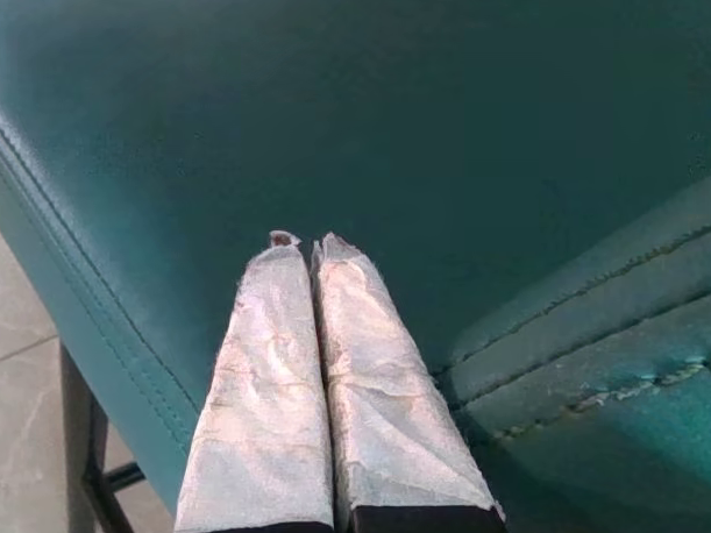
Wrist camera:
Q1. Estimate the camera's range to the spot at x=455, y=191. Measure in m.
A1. 0.252

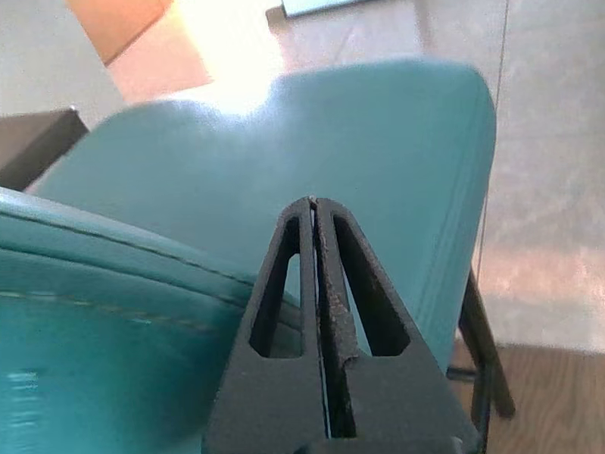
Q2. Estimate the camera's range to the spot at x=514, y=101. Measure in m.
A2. 1.392

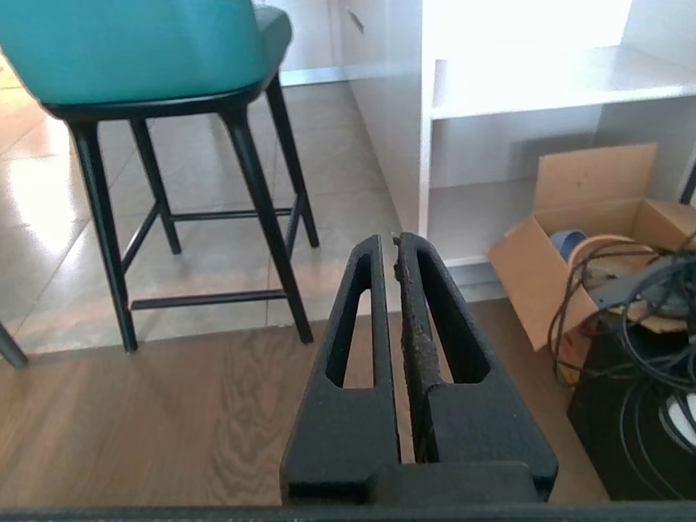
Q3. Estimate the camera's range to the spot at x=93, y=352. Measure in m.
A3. 1.062

